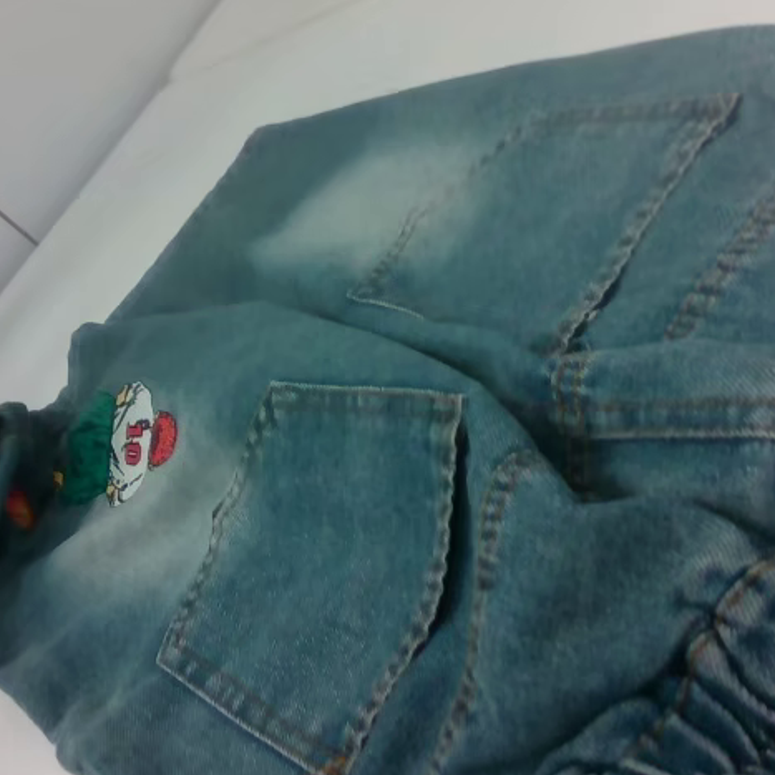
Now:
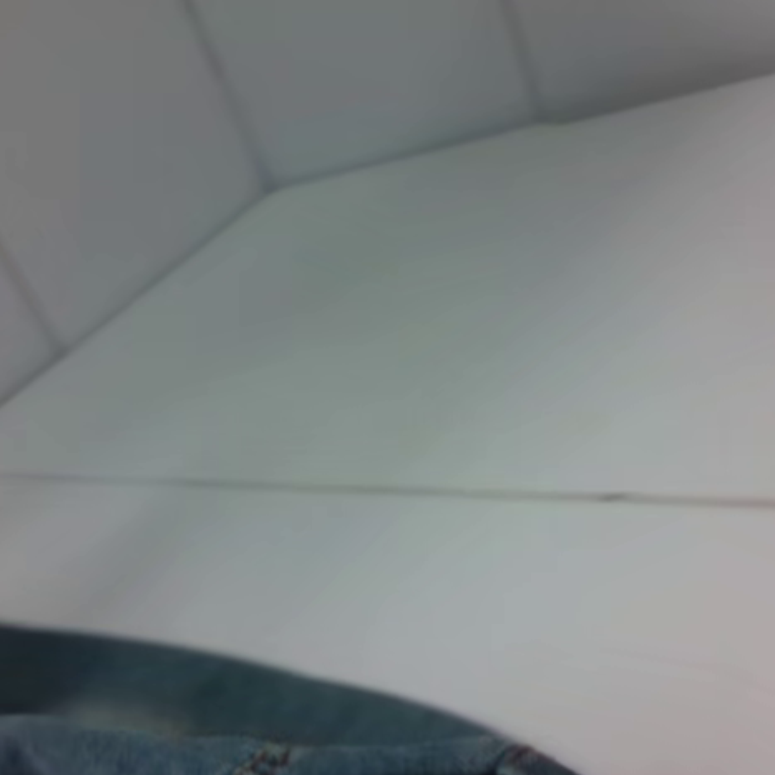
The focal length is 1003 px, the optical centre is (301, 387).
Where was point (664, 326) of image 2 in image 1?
out of view
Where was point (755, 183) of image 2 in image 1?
out of view
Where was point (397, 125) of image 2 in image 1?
out of view
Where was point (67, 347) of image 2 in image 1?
out of view
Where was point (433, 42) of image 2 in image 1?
out of view
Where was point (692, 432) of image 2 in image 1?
out of view
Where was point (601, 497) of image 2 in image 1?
out of view
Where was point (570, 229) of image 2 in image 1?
out of view
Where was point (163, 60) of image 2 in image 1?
out of view
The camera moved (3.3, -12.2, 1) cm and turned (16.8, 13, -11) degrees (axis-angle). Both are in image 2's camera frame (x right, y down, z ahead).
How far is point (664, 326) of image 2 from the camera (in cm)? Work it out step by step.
In image 1: out of view, so can't triangulate
Depth ≈ 58.4 cm
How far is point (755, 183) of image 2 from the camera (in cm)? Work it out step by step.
In image 1: out of view, so can't triangulate
Depth ≈ 69.8 cm
